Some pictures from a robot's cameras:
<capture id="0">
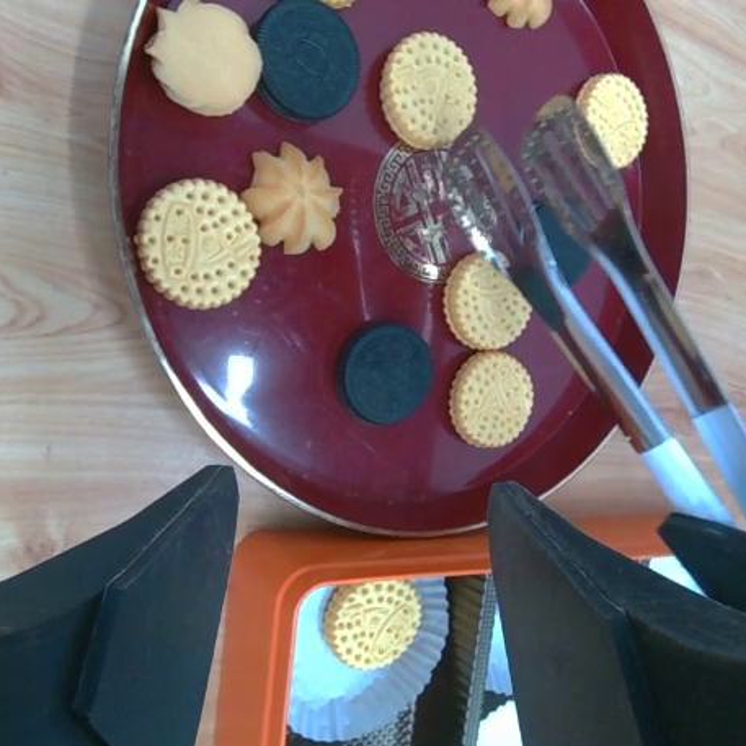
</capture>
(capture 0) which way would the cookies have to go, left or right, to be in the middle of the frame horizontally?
Right.
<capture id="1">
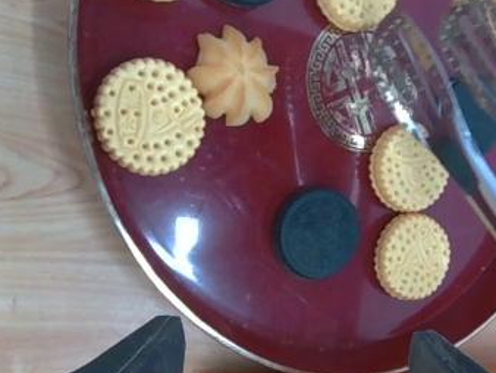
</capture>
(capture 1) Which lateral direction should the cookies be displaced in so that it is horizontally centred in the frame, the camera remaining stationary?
Right.
